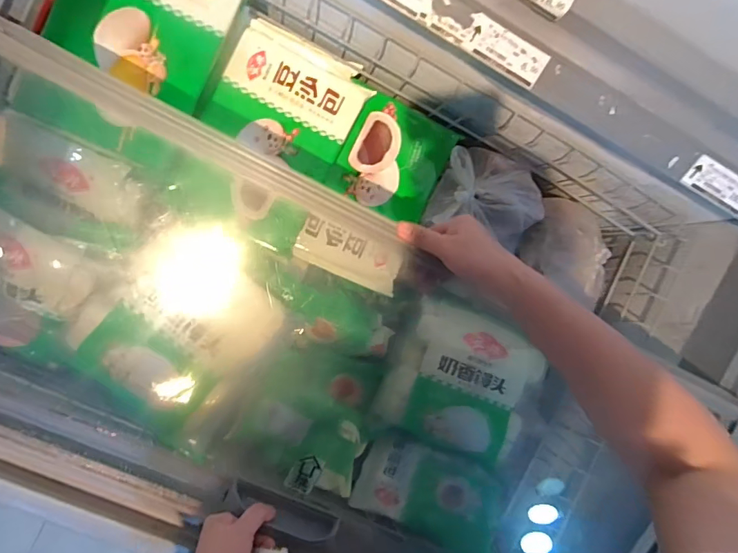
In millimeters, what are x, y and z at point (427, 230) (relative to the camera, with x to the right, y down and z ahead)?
(59, -47, 487)

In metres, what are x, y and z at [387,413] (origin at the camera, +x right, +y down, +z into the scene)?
(0.028, 0.239, 0.778)

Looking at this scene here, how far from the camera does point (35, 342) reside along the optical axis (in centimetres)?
59.8

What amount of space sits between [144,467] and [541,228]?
0.680 m

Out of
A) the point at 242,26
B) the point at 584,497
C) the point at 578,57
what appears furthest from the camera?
the point at 584,497

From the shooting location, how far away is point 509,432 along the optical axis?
2.587 feet

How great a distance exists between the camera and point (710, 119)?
0.607 metres

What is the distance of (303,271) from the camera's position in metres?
0.723

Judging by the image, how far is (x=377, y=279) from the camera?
74.8 cm

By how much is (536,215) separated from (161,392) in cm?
63.0

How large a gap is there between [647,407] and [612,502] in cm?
41.7

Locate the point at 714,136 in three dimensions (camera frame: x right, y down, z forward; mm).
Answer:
(423, -172, 613)

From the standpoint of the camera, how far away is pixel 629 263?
0.853m

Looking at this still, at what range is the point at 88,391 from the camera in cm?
60.5

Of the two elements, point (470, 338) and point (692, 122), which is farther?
point (470, 338)

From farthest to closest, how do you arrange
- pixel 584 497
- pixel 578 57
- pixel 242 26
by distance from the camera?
pixel 584 497 → pixel 242 26 → pixel 578 57

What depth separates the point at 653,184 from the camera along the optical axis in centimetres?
73.3

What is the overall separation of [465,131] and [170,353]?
0.586 metres

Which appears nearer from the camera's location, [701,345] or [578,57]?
[578,57]

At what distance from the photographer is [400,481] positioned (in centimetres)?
75.4

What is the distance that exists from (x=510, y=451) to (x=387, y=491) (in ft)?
0.727

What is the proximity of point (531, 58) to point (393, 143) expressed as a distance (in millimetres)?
242

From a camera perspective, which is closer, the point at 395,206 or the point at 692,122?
the point at 692,122
